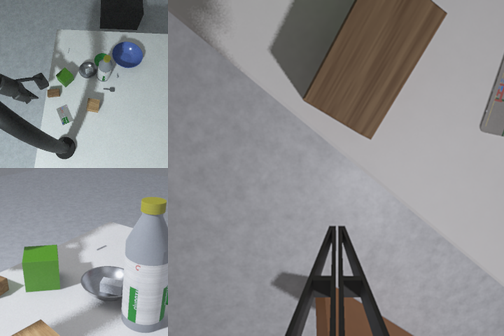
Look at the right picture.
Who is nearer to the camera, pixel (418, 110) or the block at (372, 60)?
The block at (372, 60)
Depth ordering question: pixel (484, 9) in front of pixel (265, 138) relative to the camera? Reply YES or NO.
YES
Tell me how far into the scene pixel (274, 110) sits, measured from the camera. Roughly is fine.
95 centimetres
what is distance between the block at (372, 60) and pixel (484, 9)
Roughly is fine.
8 centimetres
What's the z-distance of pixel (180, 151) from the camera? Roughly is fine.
95 centimetres
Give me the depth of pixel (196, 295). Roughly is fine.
112 centimetres
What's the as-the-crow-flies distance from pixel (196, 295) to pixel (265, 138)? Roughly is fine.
87 centimetres
